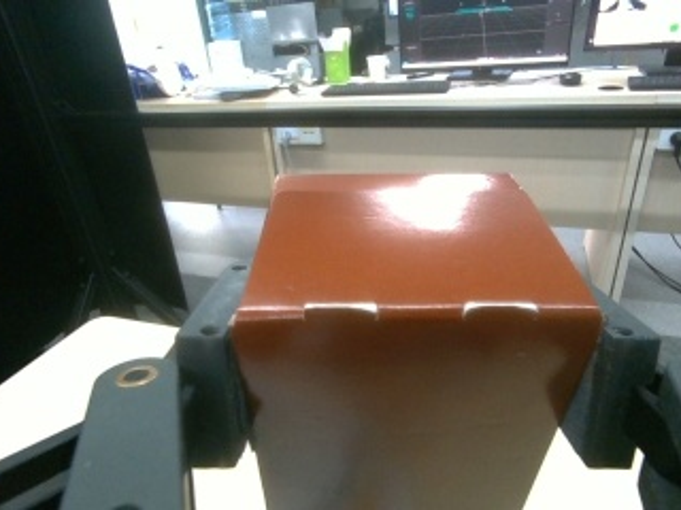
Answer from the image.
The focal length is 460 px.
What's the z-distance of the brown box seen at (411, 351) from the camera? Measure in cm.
7.1 cm
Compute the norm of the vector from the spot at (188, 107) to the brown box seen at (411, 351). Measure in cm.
134.1 cm
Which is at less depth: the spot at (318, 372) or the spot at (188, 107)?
The spot at (318, 372)
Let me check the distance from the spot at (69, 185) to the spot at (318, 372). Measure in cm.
150.3 cm
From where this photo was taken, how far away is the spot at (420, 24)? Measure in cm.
166.7 cm
